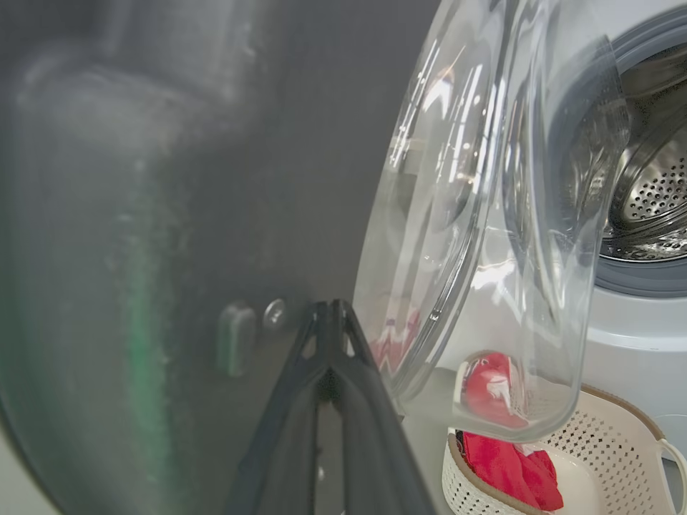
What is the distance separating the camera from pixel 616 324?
489 millimetres

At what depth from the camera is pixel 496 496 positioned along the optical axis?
39.2 centimetres

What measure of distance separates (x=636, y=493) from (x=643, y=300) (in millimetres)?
253

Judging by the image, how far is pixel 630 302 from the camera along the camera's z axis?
1.540ft

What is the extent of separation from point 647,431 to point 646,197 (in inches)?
16.63

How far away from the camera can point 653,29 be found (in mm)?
318

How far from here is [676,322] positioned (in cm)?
45.9

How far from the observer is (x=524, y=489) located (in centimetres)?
44.1

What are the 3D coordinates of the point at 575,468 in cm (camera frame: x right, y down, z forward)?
(35.6, 32.5, 55.0)

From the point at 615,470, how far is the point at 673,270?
0.981 ft

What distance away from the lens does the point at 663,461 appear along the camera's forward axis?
1.470ft

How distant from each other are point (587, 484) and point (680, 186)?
0.538 meters

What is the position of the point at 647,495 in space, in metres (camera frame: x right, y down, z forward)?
(0.382, 0.300, 0.440)

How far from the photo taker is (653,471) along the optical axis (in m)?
0.451

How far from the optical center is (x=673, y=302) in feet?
1.475

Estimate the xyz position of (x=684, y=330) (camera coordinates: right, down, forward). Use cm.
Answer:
(44.5, 9.5, 45.9)
